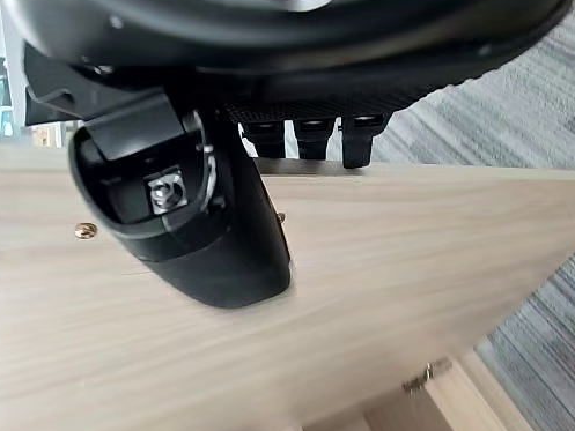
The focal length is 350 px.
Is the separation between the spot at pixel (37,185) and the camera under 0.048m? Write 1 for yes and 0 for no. 0
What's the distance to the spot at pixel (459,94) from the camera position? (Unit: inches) 29.1in or so.
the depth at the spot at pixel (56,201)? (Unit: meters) Maybe 0.096m.
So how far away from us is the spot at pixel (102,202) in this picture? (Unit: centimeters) It's 6.5cm away.
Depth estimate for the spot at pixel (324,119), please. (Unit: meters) Maybe 0.089m.
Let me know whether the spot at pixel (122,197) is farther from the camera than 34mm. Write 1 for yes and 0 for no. 1
